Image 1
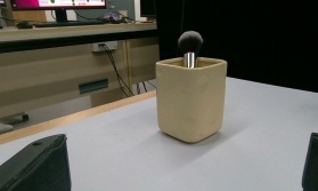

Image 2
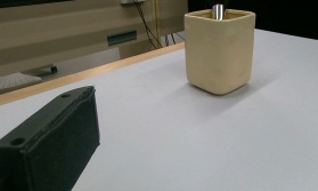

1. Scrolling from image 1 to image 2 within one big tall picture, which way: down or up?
down
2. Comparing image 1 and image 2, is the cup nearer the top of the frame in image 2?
yes
